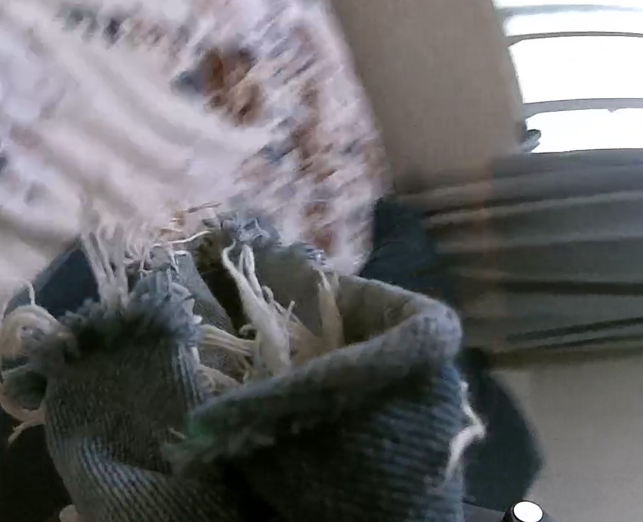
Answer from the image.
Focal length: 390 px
Next: the floral bedspread located at (x=0, y=94) or the point at (x=353, y=190), which is closer to the camera? Answer in a sentence. -> Of the floral bedspread located at (x=0, y=94) and the point at (x=353, y=190), the shallower in depth is the floral bedspread located at (x=0, y=94).
I want to know how far the point at (x=256, y=101) is from the camera. Measure in centimetres. Answer in a sentence. -> The distance between the lens and the point at (x=256, y=101) is 57.6 centimetres.
Now find how far the point at (x=543, y=347) is from the point at (x=308, y=167). Measure in centimetres. Answer in a sentence. -> The real-world distance between the point at (x=308, y=167) and the point at (x=543, y=347) is approximately 125.1 centimetres.
